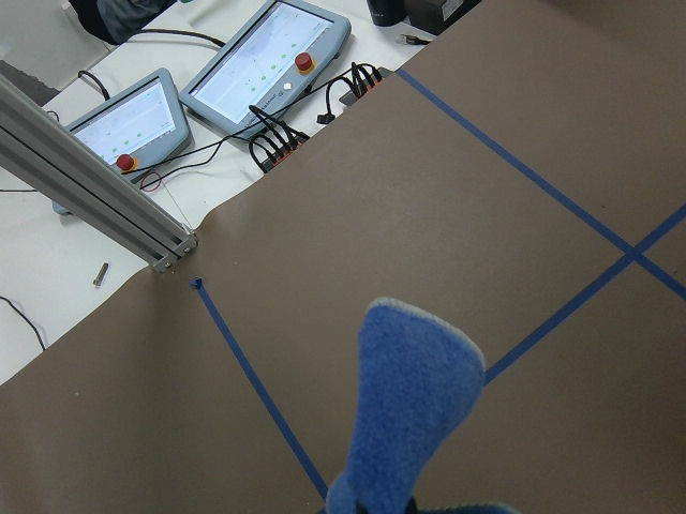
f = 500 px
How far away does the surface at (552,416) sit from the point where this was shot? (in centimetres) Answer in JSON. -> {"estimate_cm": 46.2}
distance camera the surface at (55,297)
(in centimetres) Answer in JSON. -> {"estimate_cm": 87.5}
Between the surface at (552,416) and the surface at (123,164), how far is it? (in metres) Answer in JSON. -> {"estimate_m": 0.798}
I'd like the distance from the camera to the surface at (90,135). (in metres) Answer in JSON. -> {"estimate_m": 0.989}
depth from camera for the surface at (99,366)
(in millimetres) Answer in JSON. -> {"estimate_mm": 645}
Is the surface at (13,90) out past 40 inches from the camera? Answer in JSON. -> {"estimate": false}
